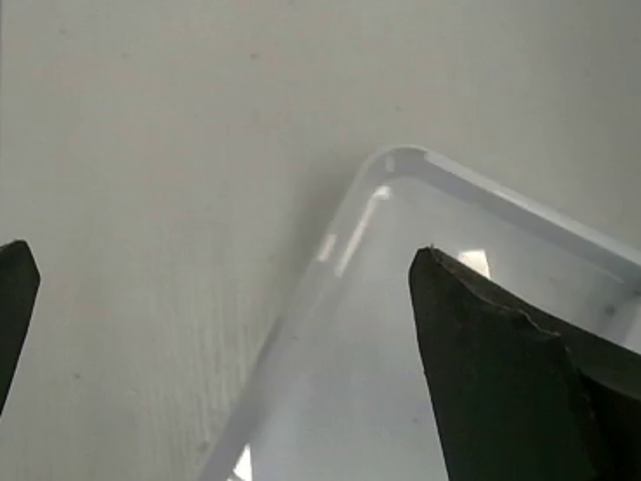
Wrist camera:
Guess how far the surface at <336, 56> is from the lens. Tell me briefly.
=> The distance from the camera to the surface at <336, 56> is 31.0 centimeters.
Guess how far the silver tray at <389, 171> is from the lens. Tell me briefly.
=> The distance from the camera to the silver tray at <389, 171> is 27.6 centimeters.
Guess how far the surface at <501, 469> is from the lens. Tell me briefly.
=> The distance from the camera to the surface at <501, 469> is 10.6 centimeters.
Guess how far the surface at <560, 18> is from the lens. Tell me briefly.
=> The distance from the camera to the surface at <560, 18> is 30.0 centimeters.
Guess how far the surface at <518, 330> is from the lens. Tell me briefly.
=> The distance from the camera to the surface at <518, 330> is 10.2 centimeters.
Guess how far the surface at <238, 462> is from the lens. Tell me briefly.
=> The distance from the camera to the surface at <238, 462> is 28.5 centimeters.
